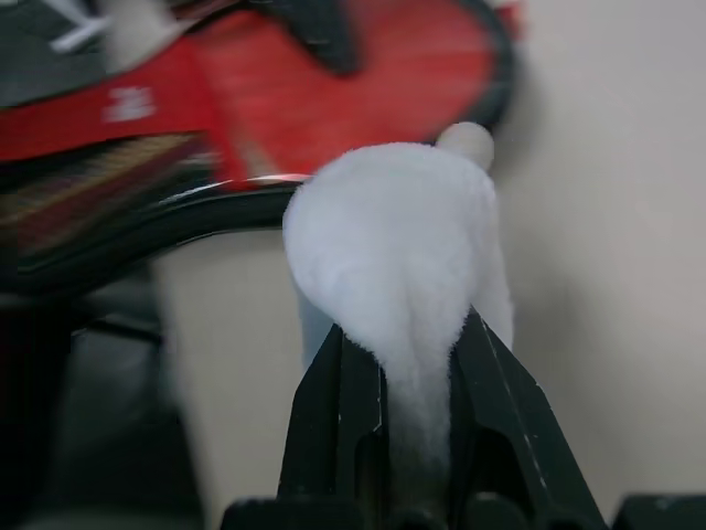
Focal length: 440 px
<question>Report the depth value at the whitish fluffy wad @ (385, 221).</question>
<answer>7.4 cm</answer>
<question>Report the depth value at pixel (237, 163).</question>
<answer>19.8 cm</answer>
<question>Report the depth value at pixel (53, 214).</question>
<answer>19.5 cm</answer>
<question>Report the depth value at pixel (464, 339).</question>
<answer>6.9 cm</answer>
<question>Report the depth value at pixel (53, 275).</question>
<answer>18.9 cm</answer>
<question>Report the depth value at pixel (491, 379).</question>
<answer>6.4 cm</answer>
